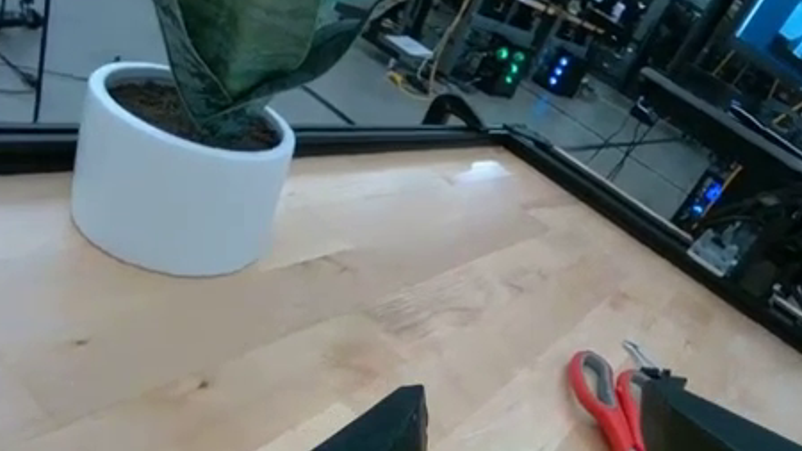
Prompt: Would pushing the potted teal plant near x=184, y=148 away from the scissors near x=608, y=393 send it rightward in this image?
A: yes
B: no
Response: B

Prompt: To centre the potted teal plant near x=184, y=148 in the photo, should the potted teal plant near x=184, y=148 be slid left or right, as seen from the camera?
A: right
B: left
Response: A

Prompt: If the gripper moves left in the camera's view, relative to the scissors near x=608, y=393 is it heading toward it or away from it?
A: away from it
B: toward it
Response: A

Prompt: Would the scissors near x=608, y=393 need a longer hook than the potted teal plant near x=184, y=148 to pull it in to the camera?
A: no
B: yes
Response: B

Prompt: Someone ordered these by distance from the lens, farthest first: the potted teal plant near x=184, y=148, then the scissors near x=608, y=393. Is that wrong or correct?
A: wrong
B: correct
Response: A

